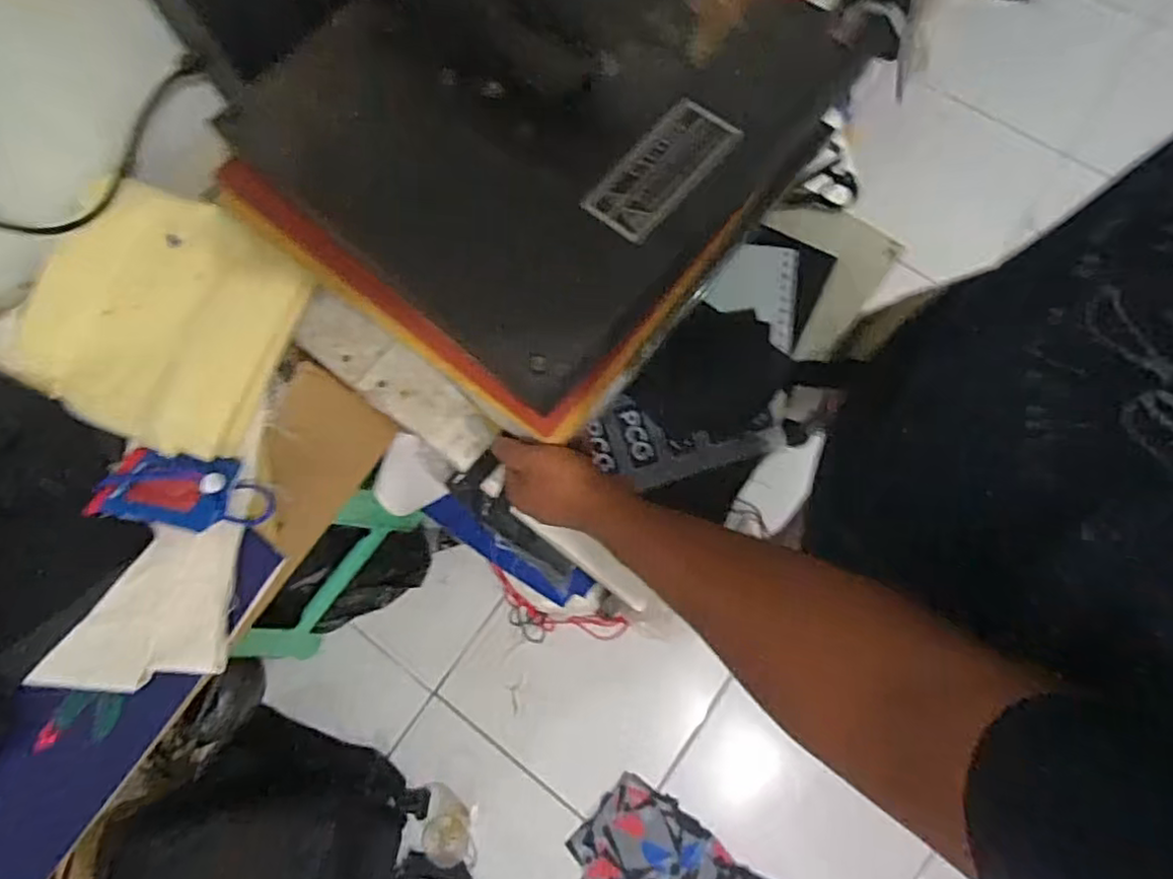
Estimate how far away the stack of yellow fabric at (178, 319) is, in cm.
66.7
